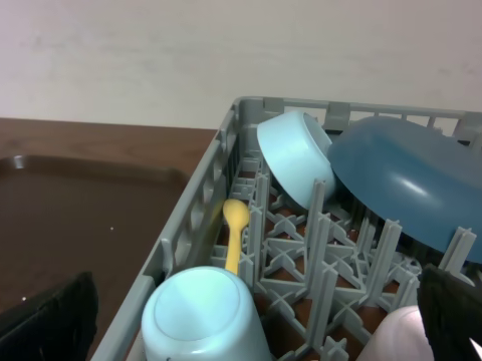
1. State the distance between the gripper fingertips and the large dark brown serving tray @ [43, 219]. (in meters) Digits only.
0.370
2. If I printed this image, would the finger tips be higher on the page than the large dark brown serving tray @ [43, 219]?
no
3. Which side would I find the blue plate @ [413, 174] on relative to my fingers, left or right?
right
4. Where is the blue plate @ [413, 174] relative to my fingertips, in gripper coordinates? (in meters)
0.134 right, 0.038 down, 0.177 forward
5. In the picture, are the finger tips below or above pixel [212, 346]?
above
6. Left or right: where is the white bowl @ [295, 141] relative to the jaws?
right
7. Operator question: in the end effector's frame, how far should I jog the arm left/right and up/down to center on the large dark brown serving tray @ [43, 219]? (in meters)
0.243 left, 0.127 down
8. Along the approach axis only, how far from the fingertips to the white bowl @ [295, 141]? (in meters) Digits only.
0.244
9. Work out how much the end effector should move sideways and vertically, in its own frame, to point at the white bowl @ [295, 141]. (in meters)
0.043 right, 0.031 down
